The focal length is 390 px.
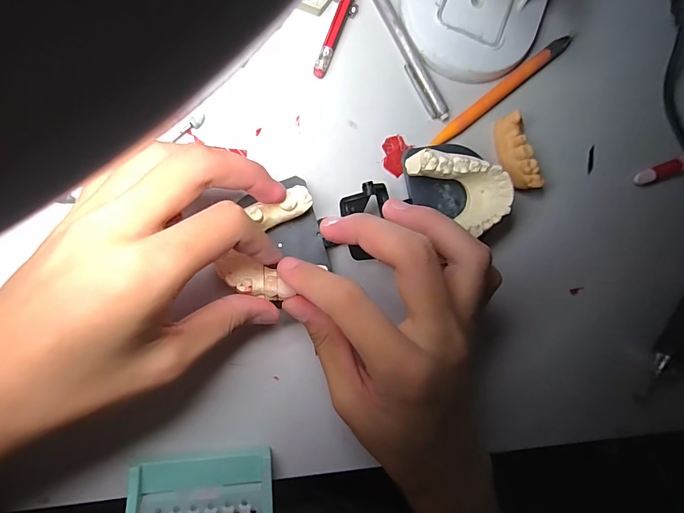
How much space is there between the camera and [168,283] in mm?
140

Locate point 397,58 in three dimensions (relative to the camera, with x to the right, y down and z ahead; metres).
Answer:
(0.035, -0.128, 0.258)

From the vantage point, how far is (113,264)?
5.33 inches

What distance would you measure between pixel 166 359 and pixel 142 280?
0.145 feet

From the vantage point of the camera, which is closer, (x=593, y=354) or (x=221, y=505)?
(x=221, y=505)

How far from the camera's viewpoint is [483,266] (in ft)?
0.616

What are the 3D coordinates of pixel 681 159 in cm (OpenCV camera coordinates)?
(23.8, -6.9, 30.0)

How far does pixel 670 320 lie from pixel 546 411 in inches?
4.35

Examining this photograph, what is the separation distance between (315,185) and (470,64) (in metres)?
0.127

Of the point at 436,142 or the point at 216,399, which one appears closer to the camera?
the point at 216,399

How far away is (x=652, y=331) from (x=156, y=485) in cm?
33.9

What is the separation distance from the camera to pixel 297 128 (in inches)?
9.56

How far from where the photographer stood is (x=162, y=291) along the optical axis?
0.140m

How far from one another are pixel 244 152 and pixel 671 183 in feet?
1.003

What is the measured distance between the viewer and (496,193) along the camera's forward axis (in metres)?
0.245

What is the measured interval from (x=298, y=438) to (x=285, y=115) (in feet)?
0.648

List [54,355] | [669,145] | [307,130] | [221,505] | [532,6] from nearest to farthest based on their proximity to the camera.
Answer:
[54,355], [221,505], [307,130], [532,6], [669,145]

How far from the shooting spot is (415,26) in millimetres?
253

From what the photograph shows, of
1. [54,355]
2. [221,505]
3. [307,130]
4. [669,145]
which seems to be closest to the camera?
[54,355]

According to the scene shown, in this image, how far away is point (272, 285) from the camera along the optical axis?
206 millimetres

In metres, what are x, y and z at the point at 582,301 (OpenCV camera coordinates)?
(0.166, 0.031, 0.289)

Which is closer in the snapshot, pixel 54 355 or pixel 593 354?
pixel 54 355

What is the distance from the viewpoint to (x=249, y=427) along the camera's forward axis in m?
0.228
